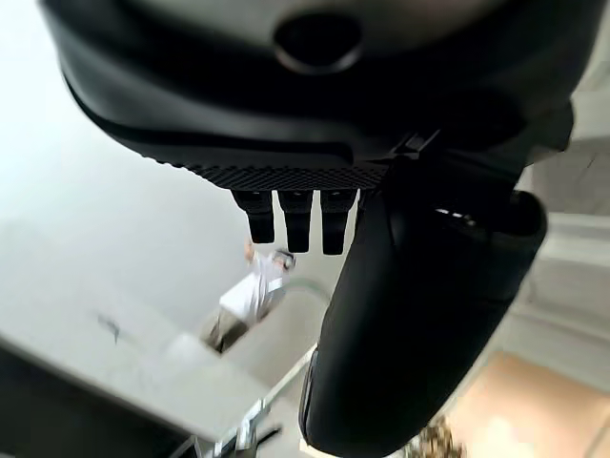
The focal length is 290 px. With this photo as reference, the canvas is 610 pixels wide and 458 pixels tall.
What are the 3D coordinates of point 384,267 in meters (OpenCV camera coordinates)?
(0.015, 0.006, 0.066)

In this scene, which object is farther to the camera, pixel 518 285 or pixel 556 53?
pixel 518 285

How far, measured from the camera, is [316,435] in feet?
0.314

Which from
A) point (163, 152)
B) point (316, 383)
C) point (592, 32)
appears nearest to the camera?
point (592, 32)

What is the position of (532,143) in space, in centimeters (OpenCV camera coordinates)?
(4.2, -1.9, 5.6)

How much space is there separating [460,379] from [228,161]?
0.265 feet

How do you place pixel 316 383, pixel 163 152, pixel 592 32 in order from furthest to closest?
pixel 316 383 → pixel 163 152 → pixel 592 32

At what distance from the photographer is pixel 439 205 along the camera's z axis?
60 mm

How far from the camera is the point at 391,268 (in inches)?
2.56

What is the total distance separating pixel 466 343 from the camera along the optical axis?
0.070 meters

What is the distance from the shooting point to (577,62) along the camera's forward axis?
1.75 inches

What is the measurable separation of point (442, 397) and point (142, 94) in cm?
9.8

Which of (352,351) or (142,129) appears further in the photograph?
(352,351)

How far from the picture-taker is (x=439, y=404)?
0.264ft

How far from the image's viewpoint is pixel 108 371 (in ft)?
2.296

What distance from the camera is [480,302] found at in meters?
0.065

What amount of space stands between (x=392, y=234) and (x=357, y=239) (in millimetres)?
14

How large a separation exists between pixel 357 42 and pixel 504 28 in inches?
0.79

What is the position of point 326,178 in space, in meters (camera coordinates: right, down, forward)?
(0.002, -0.017, 0.080)

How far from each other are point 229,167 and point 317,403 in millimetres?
77

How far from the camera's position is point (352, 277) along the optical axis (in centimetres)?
7.7

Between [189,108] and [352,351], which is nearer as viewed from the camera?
[189,108]

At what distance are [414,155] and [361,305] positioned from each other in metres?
0.038
